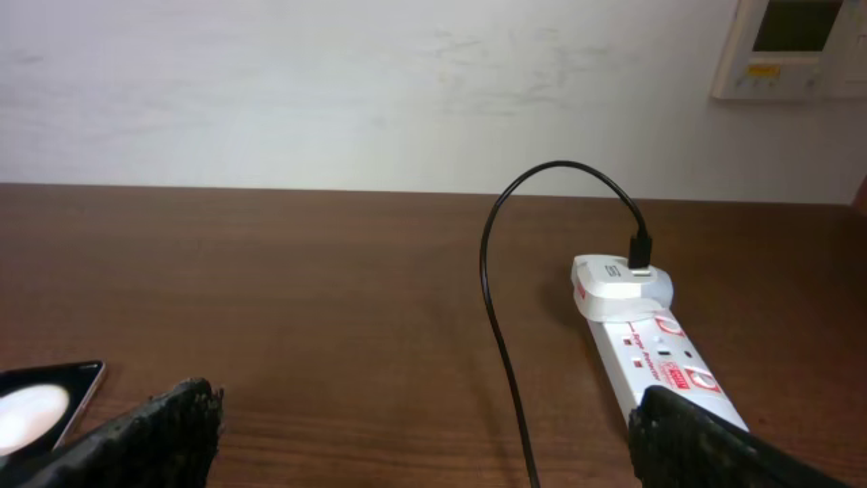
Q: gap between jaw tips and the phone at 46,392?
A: 340 mm
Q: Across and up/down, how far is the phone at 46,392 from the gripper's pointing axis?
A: 264 mm to the left and 146 mm down
